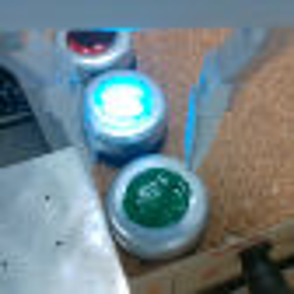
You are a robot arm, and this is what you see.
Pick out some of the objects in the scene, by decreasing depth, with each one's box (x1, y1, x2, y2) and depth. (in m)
black keyboard: [0, 66, 32, 126]; 1.574 m
silver metal plate: [0, 147, 130, 294]; 0.692 m
black plastic part: [242, 242, 294, 294]; 0.302 m
red button: [66, 32, 116, 56]; 0.292 m
glowing blue button: [94, 77, 154, 126]; 0.261 m
green button: [122, 168, 192, 228]; 0.229 m

